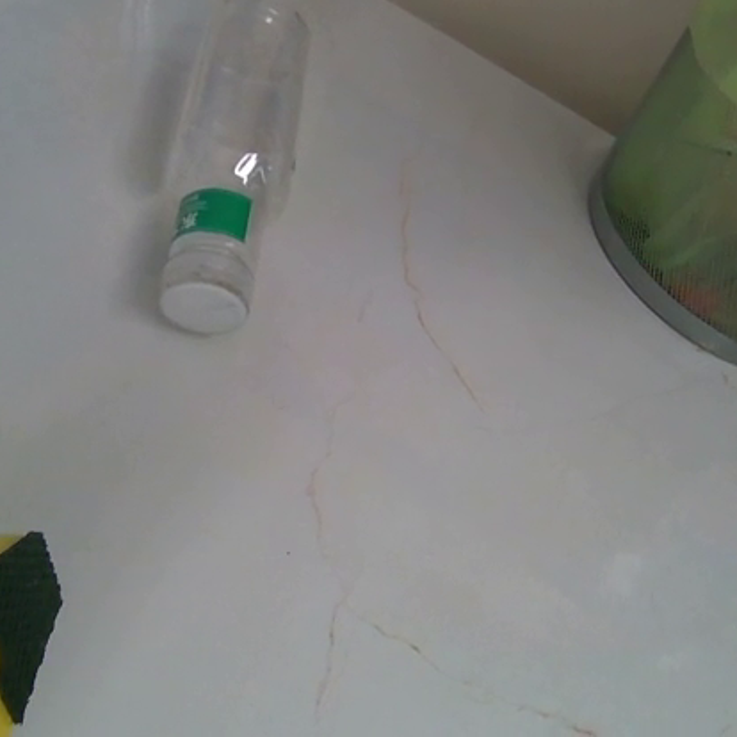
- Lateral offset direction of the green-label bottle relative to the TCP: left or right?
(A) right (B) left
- (B) left
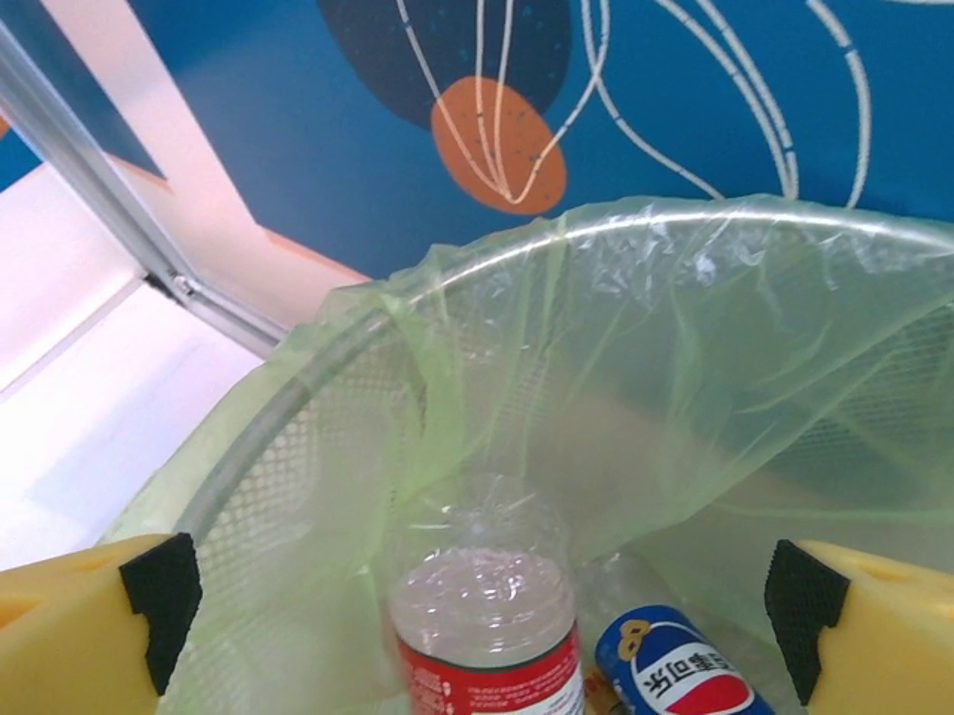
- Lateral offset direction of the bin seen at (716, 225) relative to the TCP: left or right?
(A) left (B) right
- (B) right
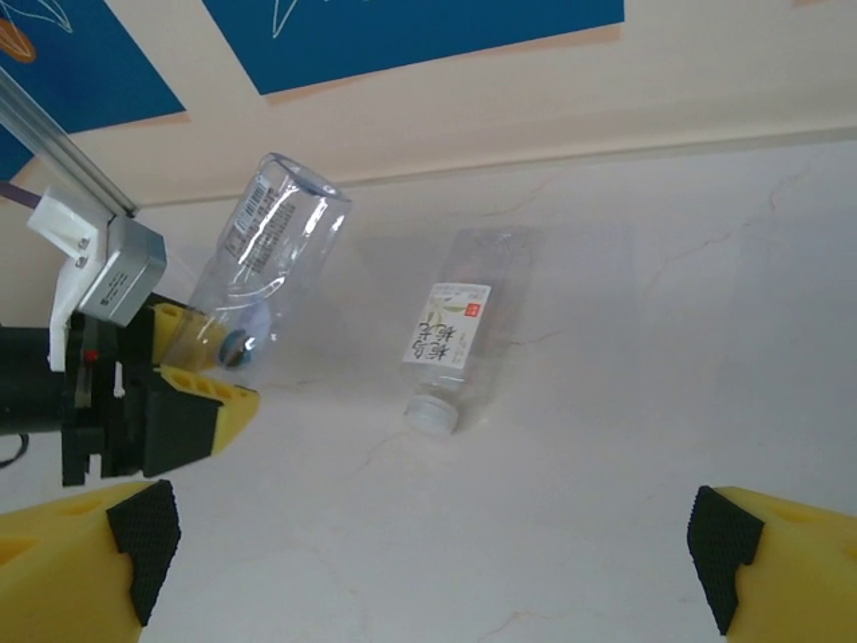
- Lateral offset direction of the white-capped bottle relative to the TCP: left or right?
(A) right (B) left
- (A) right
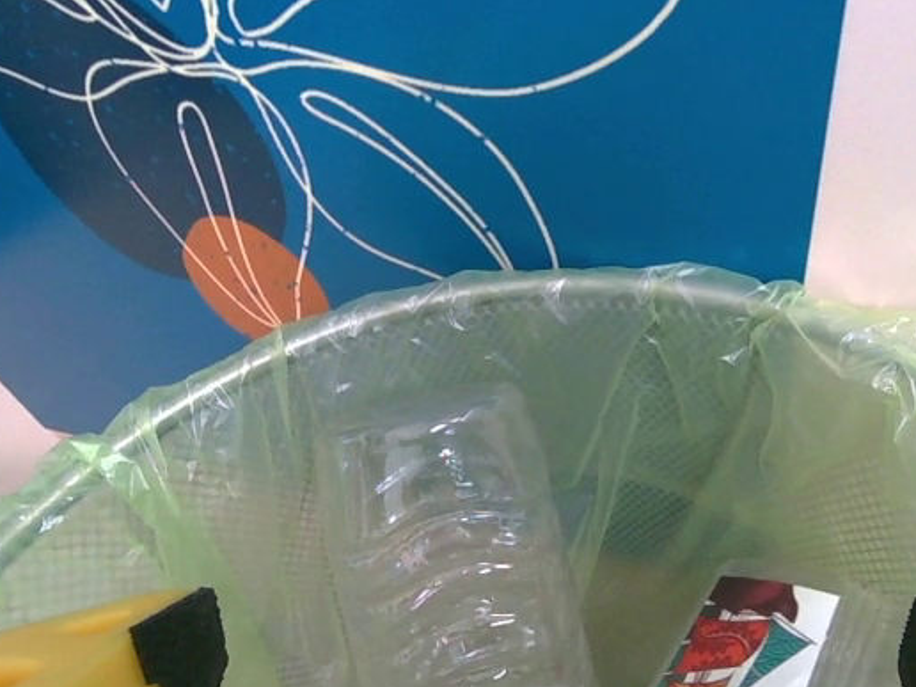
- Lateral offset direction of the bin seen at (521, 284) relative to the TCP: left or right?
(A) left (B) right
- (A) left
